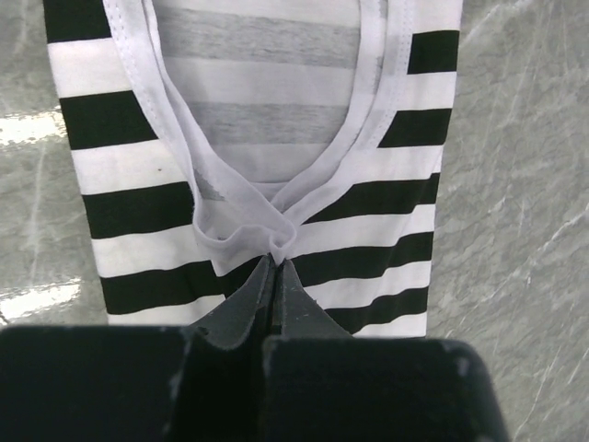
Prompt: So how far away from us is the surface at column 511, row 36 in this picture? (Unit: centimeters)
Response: Roughly 22.4 cm

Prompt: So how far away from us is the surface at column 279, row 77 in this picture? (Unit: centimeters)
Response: Roughly 17.7 cm

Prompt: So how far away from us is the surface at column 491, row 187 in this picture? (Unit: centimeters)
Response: Roughly 25.1 cm

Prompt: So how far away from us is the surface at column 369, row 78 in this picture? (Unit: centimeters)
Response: Roughly 19.3 cm

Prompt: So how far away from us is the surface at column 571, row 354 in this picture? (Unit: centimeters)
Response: Roughly 34.8 cm

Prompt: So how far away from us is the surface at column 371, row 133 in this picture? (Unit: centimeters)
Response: Roughly 19.7 cm

